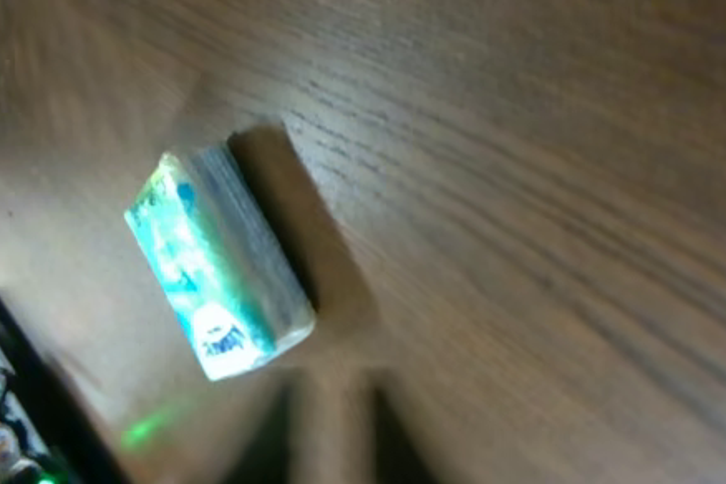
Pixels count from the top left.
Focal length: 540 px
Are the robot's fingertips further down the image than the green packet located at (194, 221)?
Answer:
Yes.
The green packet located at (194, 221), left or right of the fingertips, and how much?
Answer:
4.5 centimeters to the left, more or less.
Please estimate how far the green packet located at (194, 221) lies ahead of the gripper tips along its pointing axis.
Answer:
I'd say 8.6 centimeters.
